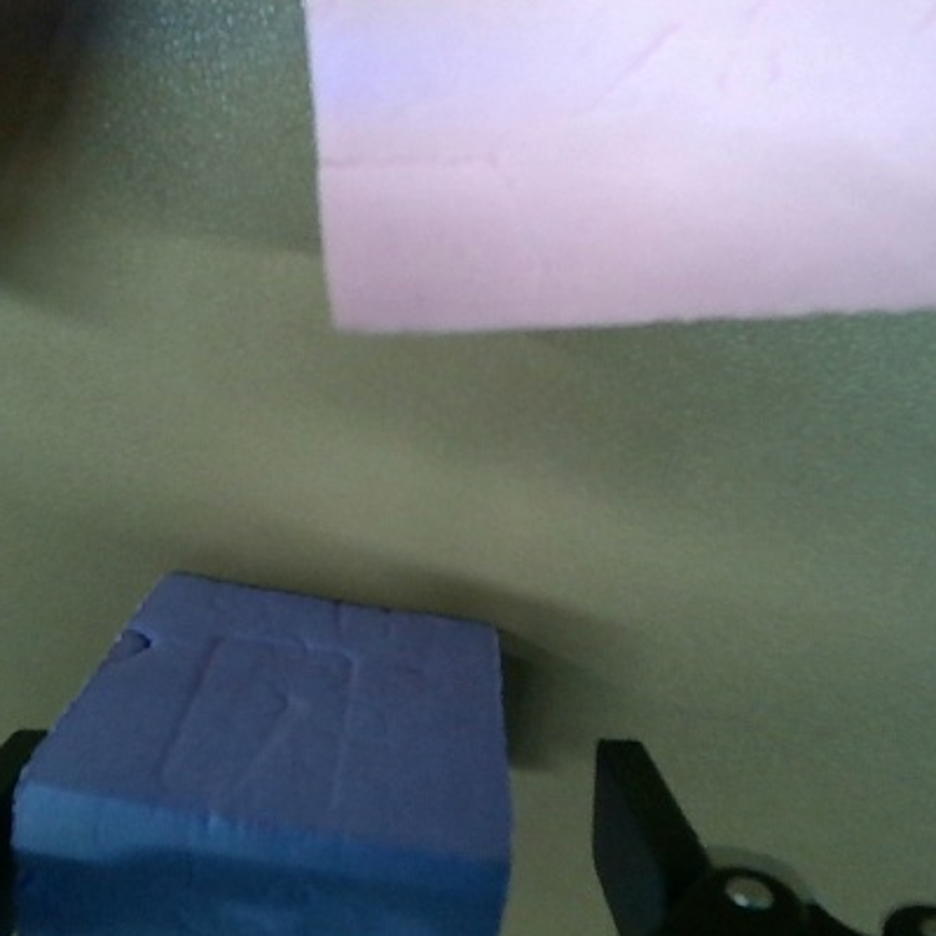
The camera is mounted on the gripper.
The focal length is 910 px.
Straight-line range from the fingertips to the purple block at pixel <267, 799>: six centimetres.
